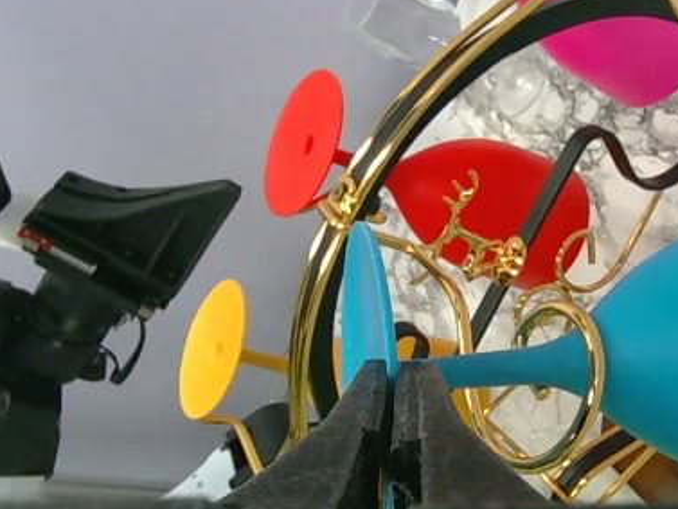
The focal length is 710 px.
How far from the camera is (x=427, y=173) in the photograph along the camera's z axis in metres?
0.376

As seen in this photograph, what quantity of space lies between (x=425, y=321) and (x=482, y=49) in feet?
1.580

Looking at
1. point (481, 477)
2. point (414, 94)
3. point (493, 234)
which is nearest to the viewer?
point (481, 477)

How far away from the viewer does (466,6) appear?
79.4 cm

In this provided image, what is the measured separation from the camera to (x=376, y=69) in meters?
0.853

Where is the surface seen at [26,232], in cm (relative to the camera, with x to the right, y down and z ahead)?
(-19.4, -1.3, 47.1)

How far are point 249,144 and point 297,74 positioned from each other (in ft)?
0.319

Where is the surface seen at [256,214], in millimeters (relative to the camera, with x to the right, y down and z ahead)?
(-97, -47, 878)

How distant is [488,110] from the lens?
2.305ft

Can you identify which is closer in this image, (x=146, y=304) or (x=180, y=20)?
(x=146, y=304)

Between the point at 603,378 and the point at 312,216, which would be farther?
the point at 312,216

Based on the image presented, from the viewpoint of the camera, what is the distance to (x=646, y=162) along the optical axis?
507 mm

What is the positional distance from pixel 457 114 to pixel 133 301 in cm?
41.3

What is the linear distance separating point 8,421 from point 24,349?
0.054 m

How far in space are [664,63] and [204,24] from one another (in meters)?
0.538

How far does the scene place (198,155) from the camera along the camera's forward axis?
2.711ft

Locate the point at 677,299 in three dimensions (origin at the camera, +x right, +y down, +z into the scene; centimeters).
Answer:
(8.5, 1.1, 16.9)

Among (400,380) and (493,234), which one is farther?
(493,234)

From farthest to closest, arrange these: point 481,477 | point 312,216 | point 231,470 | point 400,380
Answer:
point 312,216 → point 231,470 → point 400,380 → point 481,477

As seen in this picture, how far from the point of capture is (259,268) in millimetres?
907

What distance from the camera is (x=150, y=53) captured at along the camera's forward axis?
77.0 cm

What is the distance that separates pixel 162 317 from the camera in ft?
2.925

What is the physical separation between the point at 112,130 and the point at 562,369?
27.49 inches
